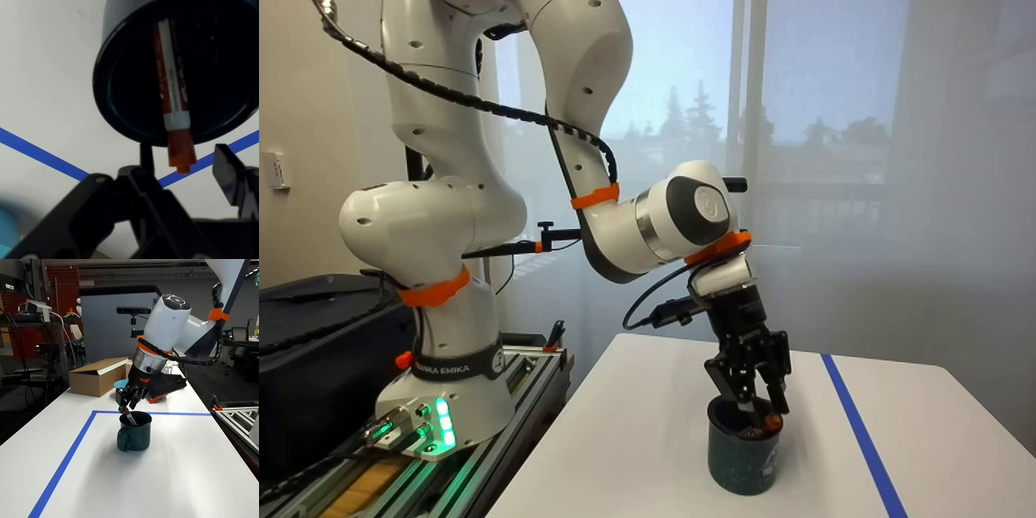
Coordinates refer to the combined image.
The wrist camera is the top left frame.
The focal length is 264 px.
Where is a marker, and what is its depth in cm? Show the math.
Position in the image: (176, 96)
Edges: (161, 98), (186, 95)
Apparent size = sqrt((186 - 161)^2 + (98 - 95)^2) = 25 px
Real size ≈ 1.6 cm
Distance = focal length * real size / apparent size = 264 * 1.6 / 25 = 16.9 cm
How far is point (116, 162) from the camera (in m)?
0.353
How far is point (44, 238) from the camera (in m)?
0.085
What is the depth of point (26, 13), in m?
0.206
